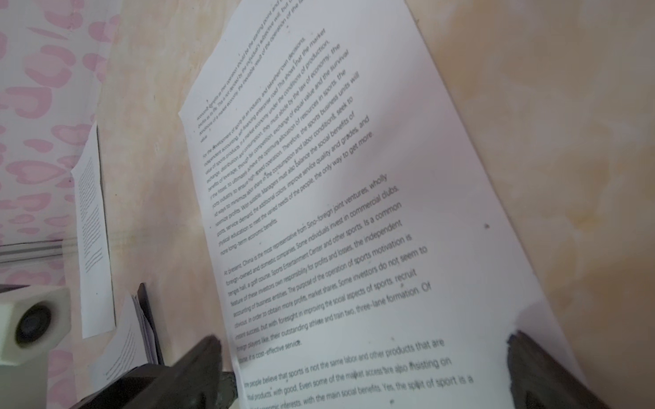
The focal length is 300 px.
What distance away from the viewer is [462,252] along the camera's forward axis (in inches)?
4.04

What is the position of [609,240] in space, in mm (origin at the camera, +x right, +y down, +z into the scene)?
(77, 9, 73)

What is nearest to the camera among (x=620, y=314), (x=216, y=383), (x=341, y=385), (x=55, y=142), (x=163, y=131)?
(x=620, y=314)

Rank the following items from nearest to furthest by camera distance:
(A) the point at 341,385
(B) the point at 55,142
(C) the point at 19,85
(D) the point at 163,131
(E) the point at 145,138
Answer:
(A) the point at 341,385
(D) the point at 163,131
(E) the point at 145,138
(C) the point at 19,85
(B) the point at 55,142

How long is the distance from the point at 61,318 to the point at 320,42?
20.4cm

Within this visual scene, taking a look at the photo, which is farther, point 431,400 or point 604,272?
point 431,400

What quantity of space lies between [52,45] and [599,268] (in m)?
0.625

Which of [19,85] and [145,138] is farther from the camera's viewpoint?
[19,85]

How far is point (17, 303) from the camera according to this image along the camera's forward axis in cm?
17.1

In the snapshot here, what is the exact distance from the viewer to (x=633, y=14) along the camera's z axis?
0.213 ft

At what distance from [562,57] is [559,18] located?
0.036 ft

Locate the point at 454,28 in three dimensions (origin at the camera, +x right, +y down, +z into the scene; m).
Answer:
(0.046, -0.059, 0.099)

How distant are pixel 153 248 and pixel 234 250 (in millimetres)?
166

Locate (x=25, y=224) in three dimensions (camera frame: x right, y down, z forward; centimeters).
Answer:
(-65.3, 3.5, 74.5)

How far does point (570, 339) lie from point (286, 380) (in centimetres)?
14.8

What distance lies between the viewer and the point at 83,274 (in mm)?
603

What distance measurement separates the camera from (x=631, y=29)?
0.066 meters

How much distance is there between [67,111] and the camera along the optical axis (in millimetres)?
542

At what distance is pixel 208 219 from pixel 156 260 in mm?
128

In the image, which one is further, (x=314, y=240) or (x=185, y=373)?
(x=314, y=240)

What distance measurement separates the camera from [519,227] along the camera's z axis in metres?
0.089

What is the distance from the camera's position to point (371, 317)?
0.442ft

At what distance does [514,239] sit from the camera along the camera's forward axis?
0.295 ft
